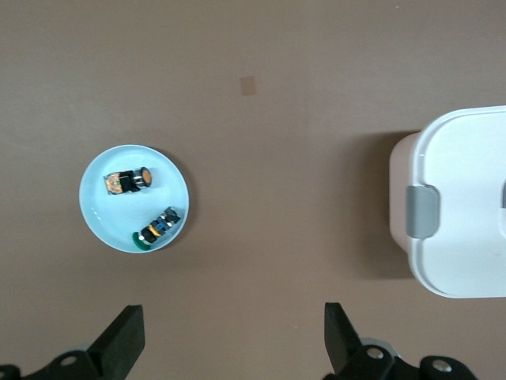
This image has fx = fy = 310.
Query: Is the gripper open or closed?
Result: The gripper is open, with its two black fingers spread apart.
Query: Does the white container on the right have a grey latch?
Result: Yes, it does.
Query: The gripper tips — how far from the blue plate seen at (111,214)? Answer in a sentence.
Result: From the fingertips, the distance to the blue plate seen at (111,214) comes to 44.5 cm.
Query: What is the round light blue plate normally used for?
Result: It is normally used for holding or serving food.
